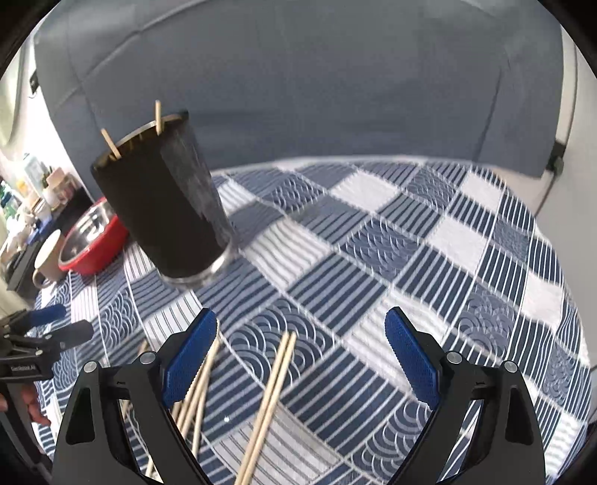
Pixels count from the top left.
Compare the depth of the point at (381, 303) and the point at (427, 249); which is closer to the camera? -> the point at (381, 303)
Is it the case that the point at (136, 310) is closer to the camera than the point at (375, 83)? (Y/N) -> Y
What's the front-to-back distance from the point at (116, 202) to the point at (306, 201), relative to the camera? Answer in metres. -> 0.160 m
